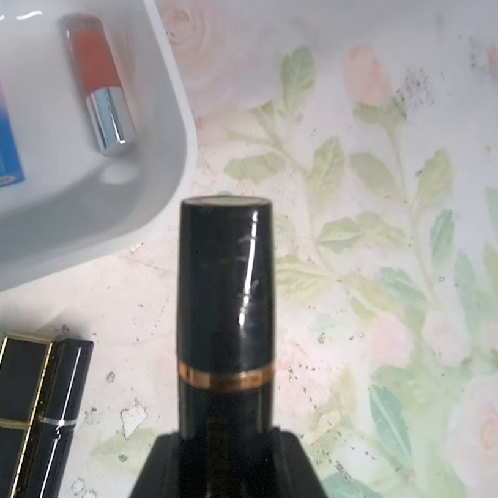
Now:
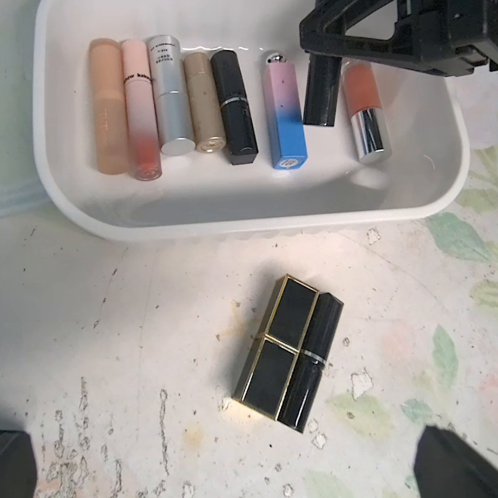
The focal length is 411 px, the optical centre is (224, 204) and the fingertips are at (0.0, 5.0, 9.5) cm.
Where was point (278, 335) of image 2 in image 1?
out of view
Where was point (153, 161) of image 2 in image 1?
out of view
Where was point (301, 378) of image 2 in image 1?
[39, 453]
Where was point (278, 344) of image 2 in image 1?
[1, 425]
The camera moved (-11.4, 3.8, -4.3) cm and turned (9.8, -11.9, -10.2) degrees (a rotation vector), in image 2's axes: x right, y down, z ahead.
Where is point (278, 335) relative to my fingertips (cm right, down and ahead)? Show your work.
Match in image 1: out of view, so can't triangulate
Estimated depth ≈ 23.9 cm
Right of the camera ≈ 3.1 cm
Down from the camera ≈ 7.1 cm
Offset = (right, down, depth) - fingertips = (3.1, 7.1, 23.9) - (0.0, 5.0, 9.5) = (3.1, 2.1, 14.4) cm
Is that point where the fingertips would close? no
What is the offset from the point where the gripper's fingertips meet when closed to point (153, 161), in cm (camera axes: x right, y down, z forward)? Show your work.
Match in image 1: out of view, so can't triangulate
Estimated depth ≈ 26.3 cm
Right of the camera ≈ -4.5 cm
Down from the camera ≈ -2.6 cm
Offset = (right, down, depth) - fingertips = (-4.5, -2.6, 26.3) - (0.0, 5.0, 9.5) = (-4.5, -7.6, 16.8) cm
Is that point where the fingertips would close? no
